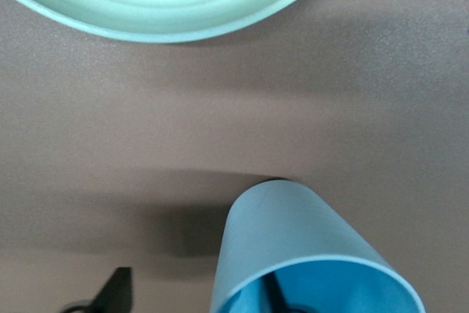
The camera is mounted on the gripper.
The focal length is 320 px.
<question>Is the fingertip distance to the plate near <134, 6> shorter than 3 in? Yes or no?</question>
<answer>No.</answer>
